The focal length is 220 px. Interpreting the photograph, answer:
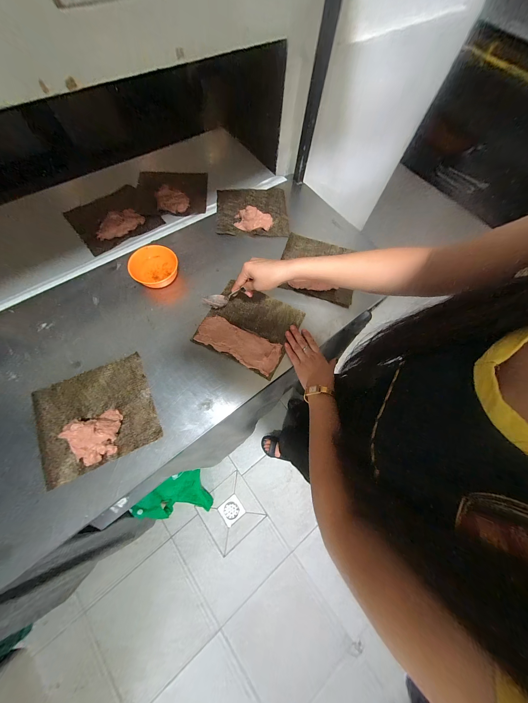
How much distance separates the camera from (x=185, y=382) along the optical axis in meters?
0.46

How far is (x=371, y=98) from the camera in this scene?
78.5 centimetres

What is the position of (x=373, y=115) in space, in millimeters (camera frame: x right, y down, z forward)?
(419, -904, 855)

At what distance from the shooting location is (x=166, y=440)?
41.7cm

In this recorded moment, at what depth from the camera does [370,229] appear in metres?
2.20

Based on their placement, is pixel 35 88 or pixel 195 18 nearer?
pixel 35 88

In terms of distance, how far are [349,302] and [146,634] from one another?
1633mm

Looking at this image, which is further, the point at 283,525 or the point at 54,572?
the point at 283,525

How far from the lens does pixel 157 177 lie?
654mm

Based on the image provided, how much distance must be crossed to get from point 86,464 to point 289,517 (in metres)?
1.02

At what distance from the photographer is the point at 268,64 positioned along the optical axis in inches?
18.70

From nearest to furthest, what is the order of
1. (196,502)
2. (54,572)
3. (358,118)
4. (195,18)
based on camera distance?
(195,18)
(54,572)
(358,118)
(196,502)

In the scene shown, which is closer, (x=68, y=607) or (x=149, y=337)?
(x=149, y=337)

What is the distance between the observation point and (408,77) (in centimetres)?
76.7

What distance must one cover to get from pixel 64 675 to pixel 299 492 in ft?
3.61

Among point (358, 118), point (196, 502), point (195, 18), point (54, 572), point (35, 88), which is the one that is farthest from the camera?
point (196, 502)

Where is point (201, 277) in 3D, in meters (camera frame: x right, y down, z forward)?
(-0.159, -0.188, 0.567)

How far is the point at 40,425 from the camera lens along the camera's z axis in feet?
1.33

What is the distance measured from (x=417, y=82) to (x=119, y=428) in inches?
55.84

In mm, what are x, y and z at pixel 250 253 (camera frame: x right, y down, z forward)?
(-37, -264, 601)

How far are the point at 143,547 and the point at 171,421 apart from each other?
94.3 cm

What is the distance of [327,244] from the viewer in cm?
61.4

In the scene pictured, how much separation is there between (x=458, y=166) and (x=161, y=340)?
2.69m
